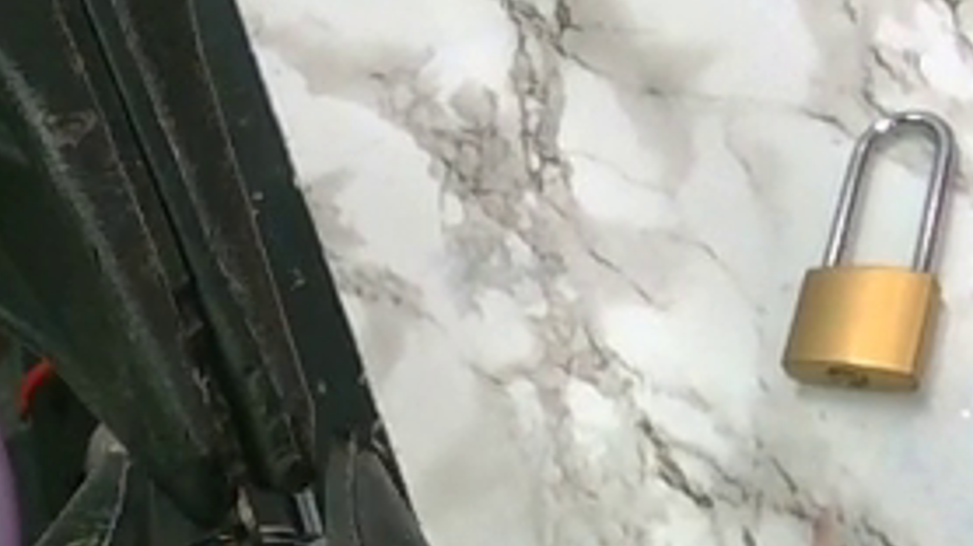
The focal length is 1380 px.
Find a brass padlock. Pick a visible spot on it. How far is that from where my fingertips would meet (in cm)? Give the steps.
Where the fingertips would meet: at (247, 490), depth ≈ 14.9 cm
Brass padlock: at (866, 316), depth ≈ 30.8 cm
Ahead = object depth - fingertip depth = 30.8 - 14.9 = 15.9 cm
Right of the fingertips ≈ 13.3 cm
Down from the fingertips ≈ -1.8 cm
Straight-line distance = √(ahead² + right² + down²) = √(15.9² + 13.3² + (-1.8)²) = 20.8 cm
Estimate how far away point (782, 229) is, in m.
0.35
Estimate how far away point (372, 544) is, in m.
0.12
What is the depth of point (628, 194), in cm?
38.0
